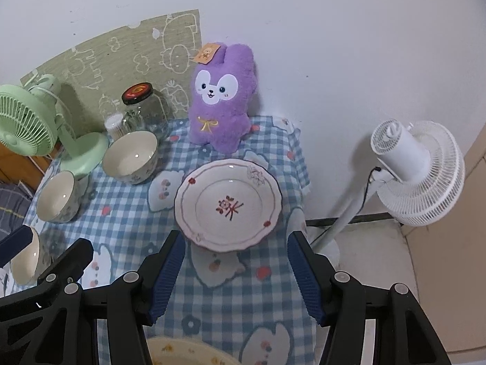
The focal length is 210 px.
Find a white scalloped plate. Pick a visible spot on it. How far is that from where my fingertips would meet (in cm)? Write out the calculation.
Where the fingertips would meet: pixel (237, 239), depth ≈ 12.9 cm
White scalloped plate: pixel (228, 203), depth ≈ 37.2 cm
Forward = object depth - fingertip depth = 37.2 - 12.9 = 24.3 cm
Right of the fingertips ≈ -1.3 cm
Down from the fingertips ≈ 0.3 cm
Straight-line distance = √(forward² + right² + down²) = √(24.3² + (-1.3)² + 0.3²) = 24.3 cm
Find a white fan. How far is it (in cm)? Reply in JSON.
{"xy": [419, 182], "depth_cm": 37.4}
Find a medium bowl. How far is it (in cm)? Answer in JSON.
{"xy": [130, 159], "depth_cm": 42.0}
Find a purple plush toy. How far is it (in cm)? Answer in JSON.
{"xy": [224, 84], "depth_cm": 36.3}
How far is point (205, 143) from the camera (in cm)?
46.4
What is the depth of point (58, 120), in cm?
37.0
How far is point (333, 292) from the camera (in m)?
0.070
